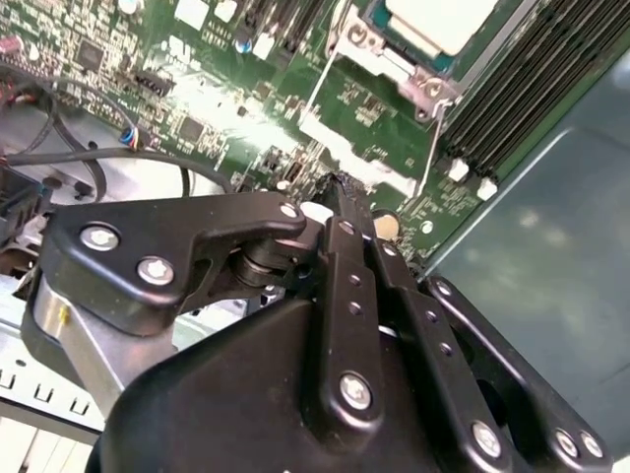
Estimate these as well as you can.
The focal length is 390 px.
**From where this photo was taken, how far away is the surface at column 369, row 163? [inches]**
8.7

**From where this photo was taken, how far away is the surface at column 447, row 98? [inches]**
7.7

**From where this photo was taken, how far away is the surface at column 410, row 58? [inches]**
7.4

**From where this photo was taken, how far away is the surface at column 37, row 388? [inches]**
7.8

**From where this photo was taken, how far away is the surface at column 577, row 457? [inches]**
3.2

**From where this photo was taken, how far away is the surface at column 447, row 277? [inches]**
9.0

